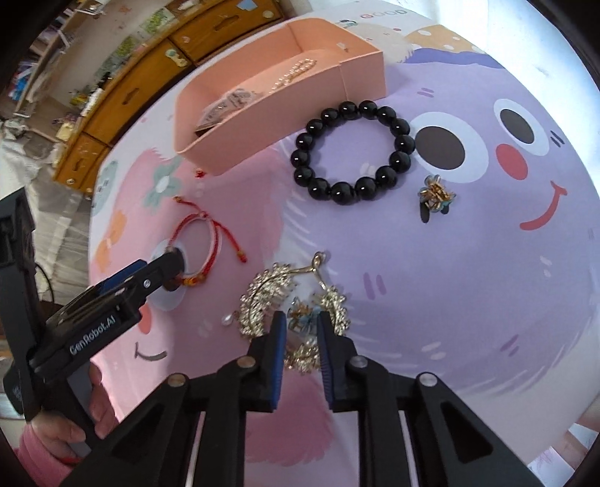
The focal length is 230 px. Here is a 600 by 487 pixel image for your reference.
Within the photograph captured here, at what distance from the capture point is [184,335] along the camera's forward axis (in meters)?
0.171

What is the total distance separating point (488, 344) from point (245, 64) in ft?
1.094

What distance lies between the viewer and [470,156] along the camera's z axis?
0.395 ft

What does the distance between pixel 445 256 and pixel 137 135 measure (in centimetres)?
45.7

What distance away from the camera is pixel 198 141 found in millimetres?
140

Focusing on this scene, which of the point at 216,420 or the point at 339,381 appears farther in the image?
the point at 339,381

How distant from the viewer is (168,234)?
0.196 metres

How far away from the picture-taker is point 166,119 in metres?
0.251

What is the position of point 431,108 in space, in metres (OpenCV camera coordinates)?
(0.106, -0.122, 0.134)

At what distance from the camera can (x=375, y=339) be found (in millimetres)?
126

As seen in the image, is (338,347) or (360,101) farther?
(360,101)

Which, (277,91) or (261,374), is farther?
(277,91)

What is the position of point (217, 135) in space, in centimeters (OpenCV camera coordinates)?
(-6.1, -9.0, 14.3)

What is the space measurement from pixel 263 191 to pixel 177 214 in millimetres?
96

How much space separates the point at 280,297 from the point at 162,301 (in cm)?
12.4

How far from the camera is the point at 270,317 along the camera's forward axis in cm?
14.6

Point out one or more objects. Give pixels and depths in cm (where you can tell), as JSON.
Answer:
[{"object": "small blue-gold flower earring", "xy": [302, 312], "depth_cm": 13.9}, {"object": "red cord bracelet", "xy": [210, 239]}, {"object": "black bead bracelet", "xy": [352, 153]}, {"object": "peach jewelry box", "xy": [284, 109], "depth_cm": 14.1}, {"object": "pearl drop", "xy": [225, 320], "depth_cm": 15.9}]

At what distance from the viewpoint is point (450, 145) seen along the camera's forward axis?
0.126 m
